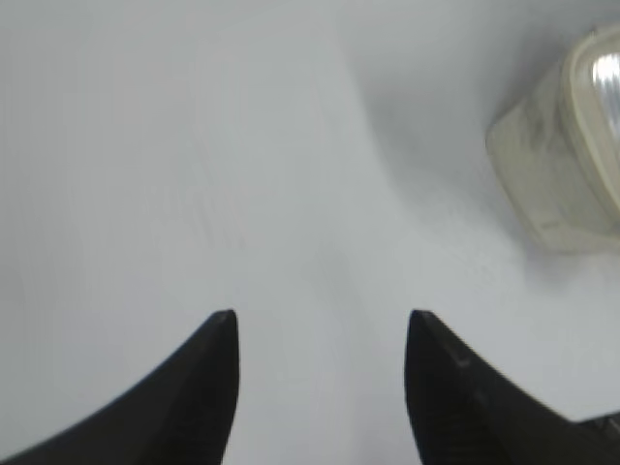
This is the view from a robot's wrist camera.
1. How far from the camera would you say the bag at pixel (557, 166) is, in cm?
30.7 centimetres
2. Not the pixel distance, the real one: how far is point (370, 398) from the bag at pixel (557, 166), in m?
0.225 metres
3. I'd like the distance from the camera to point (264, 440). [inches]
15.2 inches
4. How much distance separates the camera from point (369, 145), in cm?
42.4 centimetres
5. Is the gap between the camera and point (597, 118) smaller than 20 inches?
yes
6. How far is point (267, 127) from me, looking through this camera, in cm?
43.3 centimetres
